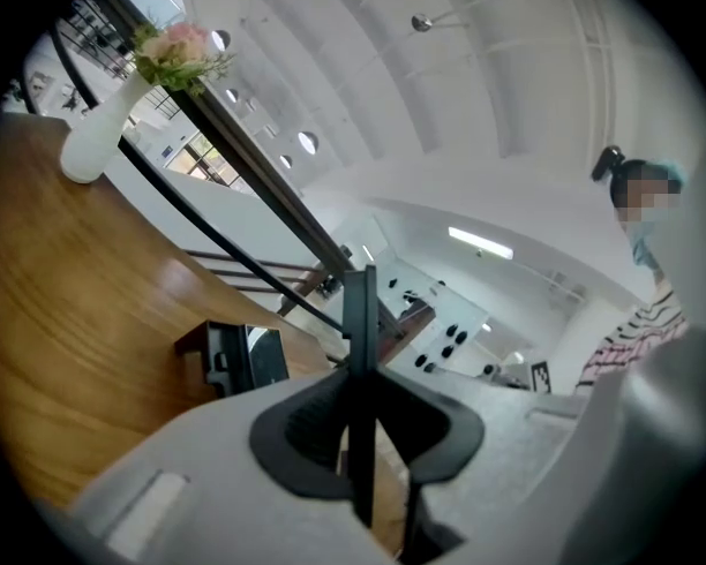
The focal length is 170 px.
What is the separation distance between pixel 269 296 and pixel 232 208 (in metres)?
1.190

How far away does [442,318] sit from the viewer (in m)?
3.145

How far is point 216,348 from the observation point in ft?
0.580

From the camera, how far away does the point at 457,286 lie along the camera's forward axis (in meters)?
3.238

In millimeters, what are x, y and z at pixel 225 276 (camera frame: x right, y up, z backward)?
(-1468, 75, -1757)

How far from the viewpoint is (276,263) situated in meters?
2.046

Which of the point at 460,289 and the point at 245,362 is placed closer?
the point at 245,362

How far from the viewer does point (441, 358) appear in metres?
2.764

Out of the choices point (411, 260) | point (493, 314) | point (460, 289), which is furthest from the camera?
point (411, 260)

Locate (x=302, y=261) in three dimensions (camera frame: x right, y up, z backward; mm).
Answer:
(-689, 294, -2340)

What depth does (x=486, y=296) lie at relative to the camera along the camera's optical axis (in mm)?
2812

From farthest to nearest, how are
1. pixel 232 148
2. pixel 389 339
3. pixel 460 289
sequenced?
1. pixel 460 289
2. pixel 389 339
3. pixel 232 148

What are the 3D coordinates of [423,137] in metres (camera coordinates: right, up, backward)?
(1.296, 2.671, -2.539)

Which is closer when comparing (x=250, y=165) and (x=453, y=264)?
(x=250, y=165)

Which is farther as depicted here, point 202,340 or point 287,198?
point 287,198

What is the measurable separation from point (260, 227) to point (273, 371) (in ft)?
6.526

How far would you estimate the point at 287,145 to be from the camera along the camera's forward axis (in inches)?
181.73

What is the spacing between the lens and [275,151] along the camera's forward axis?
4.686m

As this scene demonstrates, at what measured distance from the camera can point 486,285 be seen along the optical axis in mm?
2889

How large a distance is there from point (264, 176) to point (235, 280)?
192.0 centimetres

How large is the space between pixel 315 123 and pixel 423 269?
4.792 meters

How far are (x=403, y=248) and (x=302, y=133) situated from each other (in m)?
3.529

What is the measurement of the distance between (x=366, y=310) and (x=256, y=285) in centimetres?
230.7
